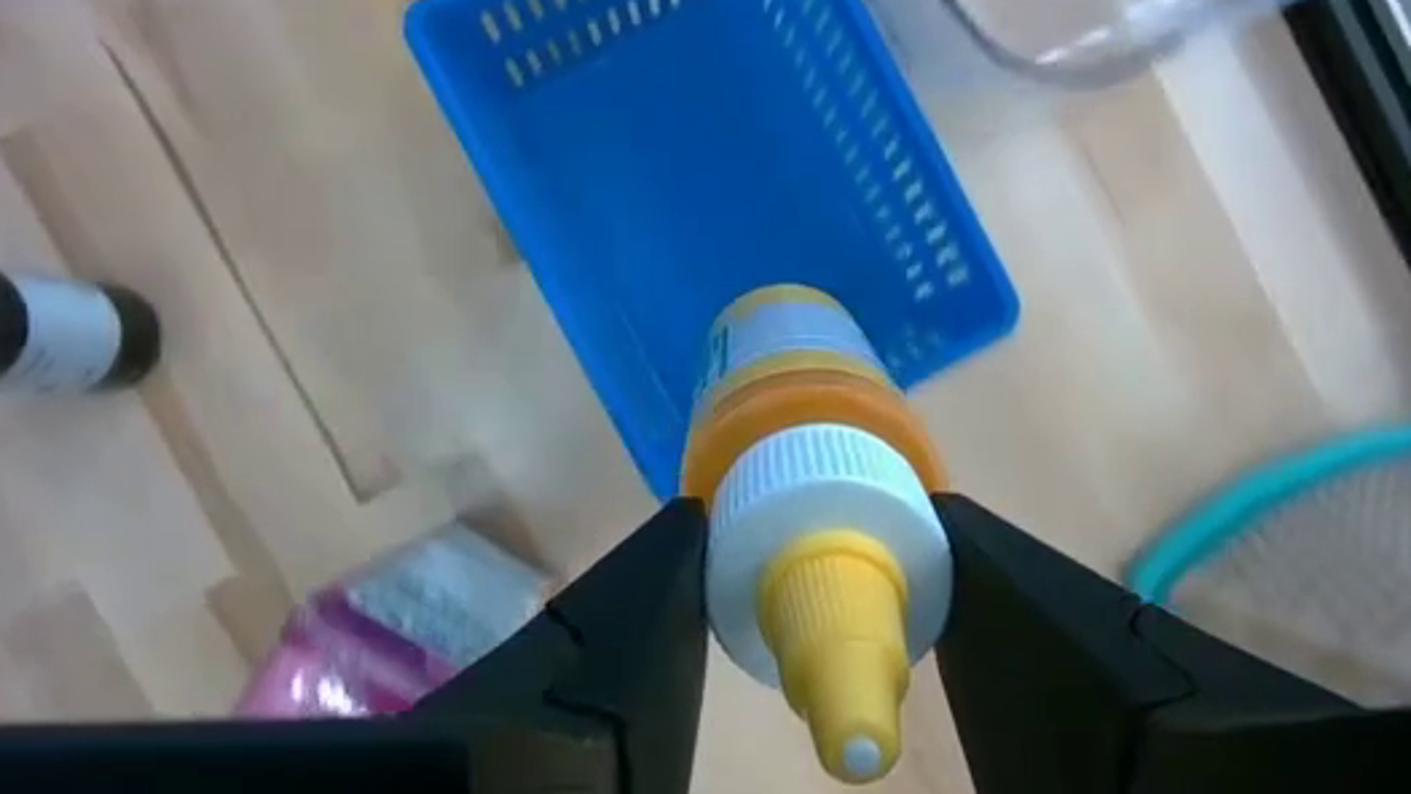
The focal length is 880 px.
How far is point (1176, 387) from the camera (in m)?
0.306
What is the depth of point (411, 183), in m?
0.283
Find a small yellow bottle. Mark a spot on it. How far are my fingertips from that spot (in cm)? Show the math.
Where the fingertips would meet: pixel (835, 544), depth ~ 10.9 cm
Small yellow bottle: pixel (814, 465), depth ~ 9.3 cm
Ahead = object depth - fingertip depth = 9.3 - 10.9 = -1.6 cm
Right of the fingertips ~ -0.4 cm
Down from the fingertips ~ -1.1 cm
Distance = sqrt(ahead**2 + right**2 + down**2) = sqrt((-1.6)**2 + (-0.4)**2 + (-1.1)**2) = 2.0 cm
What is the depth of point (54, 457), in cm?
27.3
